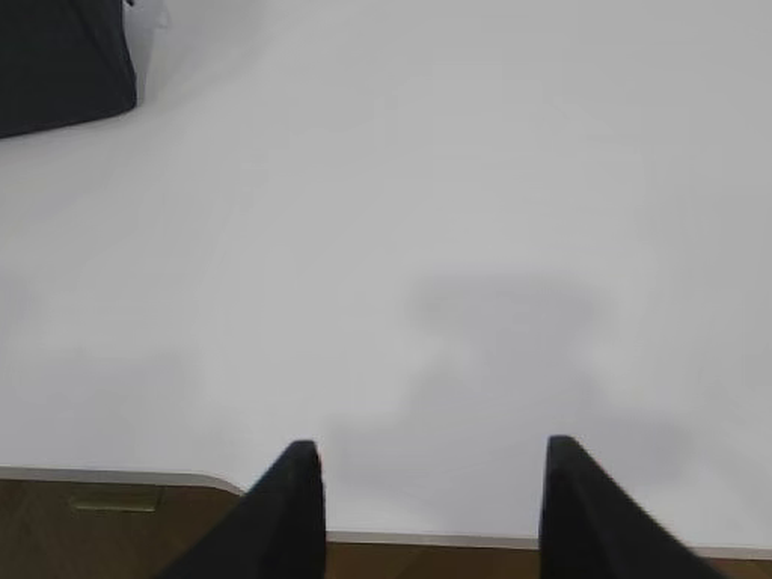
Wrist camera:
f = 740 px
Operator: How far ahead along the tool axis is the bag at [35, 64] from the TCP?
A: 54.9 cm B: 37.2 cm
Robot: B
Operator: If you want to line up with the bag at [35, 64], is it a left or a right move?
A: left B: right
Robot: A
Operator: Along the gripper's own up/down axis, how far is the bag at [35, 64] from the gripper's pointing line?
A: up: 3.7 cm B: down: 3.7 cm
Robot: A
